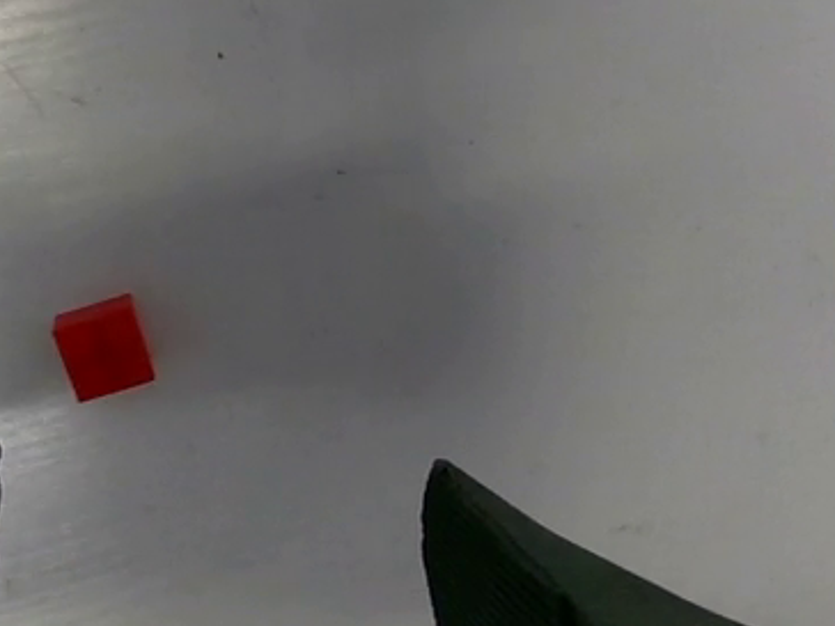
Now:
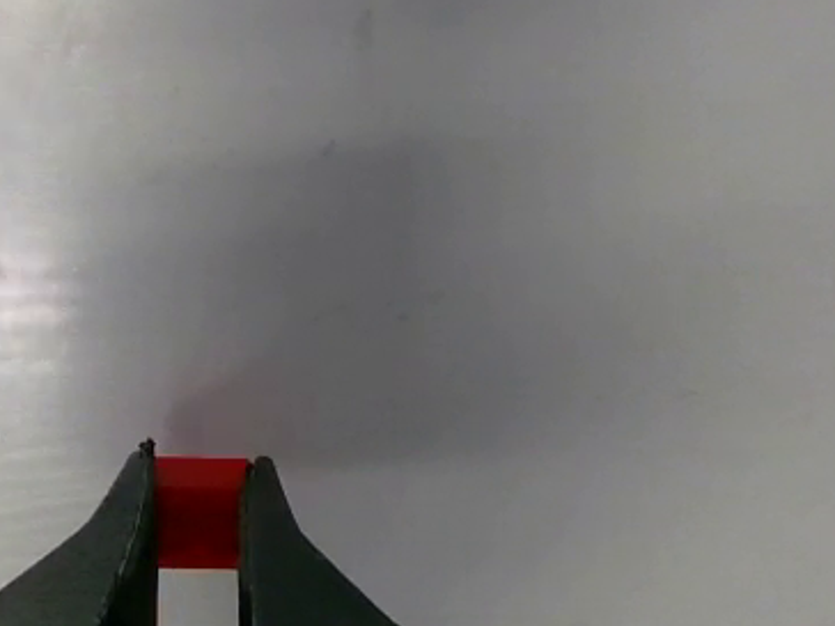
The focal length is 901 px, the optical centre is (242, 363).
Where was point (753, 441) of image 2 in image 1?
[642, 264]
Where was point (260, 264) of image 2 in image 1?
[177, 173]
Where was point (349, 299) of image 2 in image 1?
[260, 191]
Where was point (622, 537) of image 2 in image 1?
[549, 374]
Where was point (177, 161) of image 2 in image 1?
[89, 93]
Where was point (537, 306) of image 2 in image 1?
[424, 170]
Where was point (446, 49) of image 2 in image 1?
out of view
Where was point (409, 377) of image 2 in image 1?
[327, 254]
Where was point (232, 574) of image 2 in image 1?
on the gripper
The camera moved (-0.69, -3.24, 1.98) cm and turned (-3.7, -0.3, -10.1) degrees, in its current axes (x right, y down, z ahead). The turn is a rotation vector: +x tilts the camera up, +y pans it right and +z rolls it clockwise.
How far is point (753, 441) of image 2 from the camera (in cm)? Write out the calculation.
Match in image 1: (642, 264)
Lens distortion: small
Corrected for the turn = (642, 264) rotated by (3.7, 0.3, 10.1) degrees = (667, 278)
Disparity in y = 278 - 441 = -163 px
Pixels from centre = 278 - 363 = -85 px
Depth = (focal length * move down - pixels from centre * move ahead) / disparity = (901 * (-3.24) - (-85) * 1.98) / (-163) = (-2919.24 - (-168.3)) / (-163) = -2750.94 / (-163) = 16.9 cm
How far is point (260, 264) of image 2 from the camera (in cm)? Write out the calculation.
Match in image 1: (177, 173)
Lens distortion: small
Corrected for the turn = (177, 173) rotated by (3.7, 0.3, 10.1) degrees = (221, 103)
Disparity in y = 103 - 264 = -161 px
Pixels from centre = 103 - 363 = -260 px
Depth = (focal length * move down - pixels from centre * move ahead) / disparity = (901 * (-3.24) - (-260) * 1.98) / (-161) = (-2919.24 - (-514.8)) / (-161) = -2404.44 / (-161) = 14.9 cm
